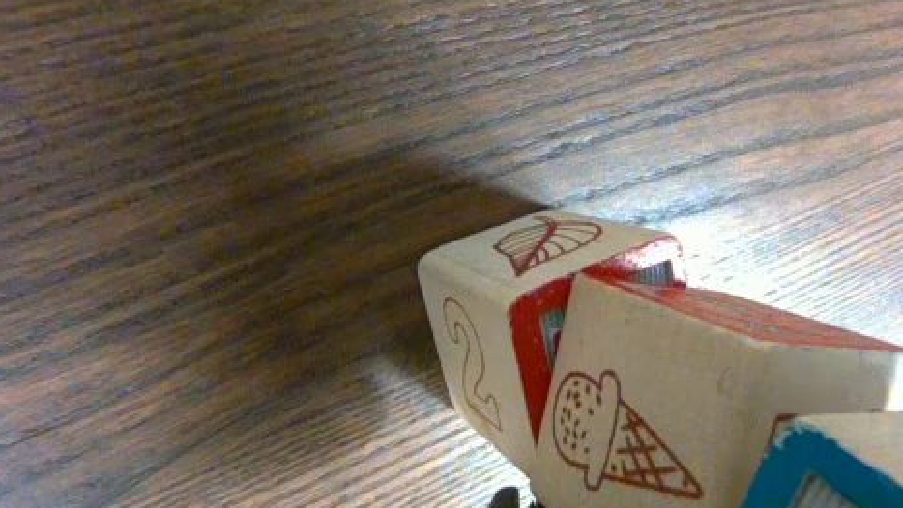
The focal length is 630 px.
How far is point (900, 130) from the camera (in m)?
0.165
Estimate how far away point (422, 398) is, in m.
0.110
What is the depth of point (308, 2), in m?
0.087
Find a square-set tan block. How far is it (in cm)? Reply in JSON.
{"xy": [495, 277], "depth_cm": 8.7}
